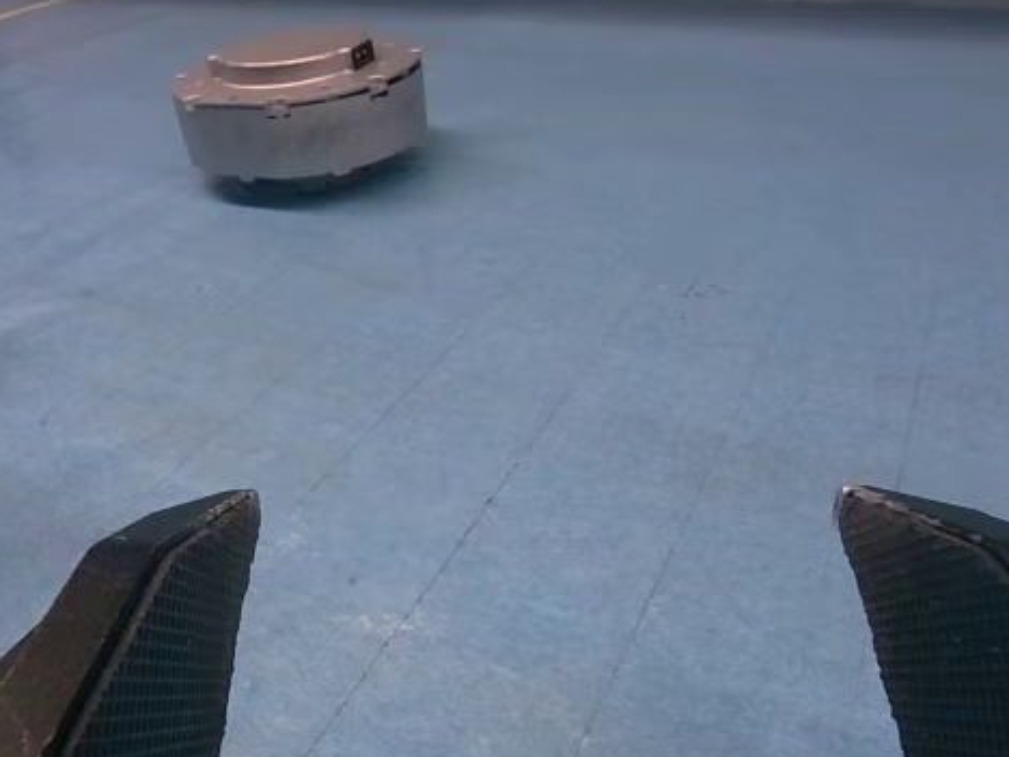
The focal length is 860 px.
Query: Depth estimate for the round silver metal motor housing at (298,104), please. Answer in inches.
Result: 12.3 inches
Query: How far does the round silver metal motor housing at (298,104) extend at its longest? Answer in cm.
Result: 9.8 centimeters
